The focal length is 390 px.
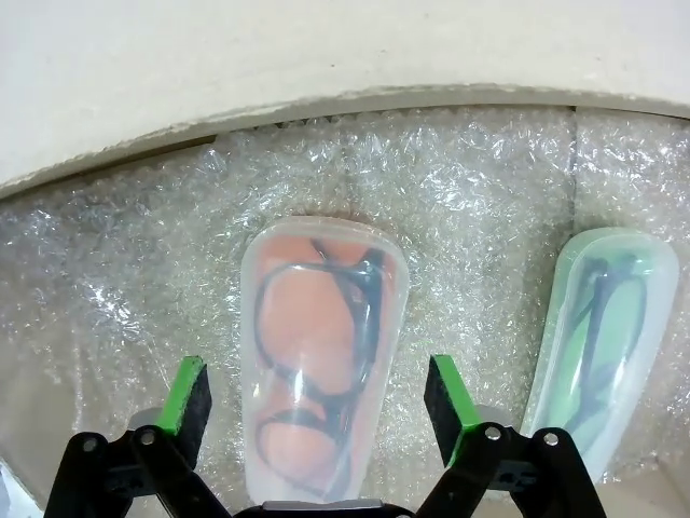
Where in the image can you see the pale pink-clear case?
(323, 355)

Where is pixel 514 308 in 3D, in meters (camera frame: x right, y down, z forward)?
(0.078, 0.019, 0.169)

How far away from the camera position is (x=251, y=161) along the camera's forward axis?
0.141 metres

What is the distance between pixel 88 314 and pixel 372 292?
0.489ft

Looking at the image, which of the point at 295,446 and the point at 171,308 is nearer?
the point at 171,308

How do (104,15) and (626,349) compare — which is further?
(626,349)

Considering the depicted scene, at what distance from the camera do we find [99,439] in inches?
3.19

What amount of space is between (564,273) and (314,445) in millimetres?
156

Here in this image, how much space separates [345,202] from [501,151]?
6.5 cm

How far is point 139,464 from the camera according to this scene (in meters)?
0.078

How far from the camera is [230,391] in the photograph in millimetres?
196

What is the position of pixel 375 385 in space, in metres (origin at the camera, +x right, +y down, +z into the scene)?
(0.015, 0.058, 0.186)

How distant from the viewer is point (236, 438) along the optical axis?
0.210 meters

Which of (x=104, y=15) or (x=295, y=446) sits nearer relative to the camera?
(x=104, y=15)

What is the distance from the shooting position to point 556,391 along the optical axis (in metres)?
0.156

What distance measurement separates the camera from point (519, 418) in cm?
19.4

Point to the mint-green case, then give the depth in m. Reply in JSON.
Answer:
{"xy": [597, 335], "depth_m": 0.144}

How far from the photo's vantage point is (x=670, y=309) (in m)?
0.155

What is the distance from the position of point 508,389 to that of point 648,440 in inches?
5.84
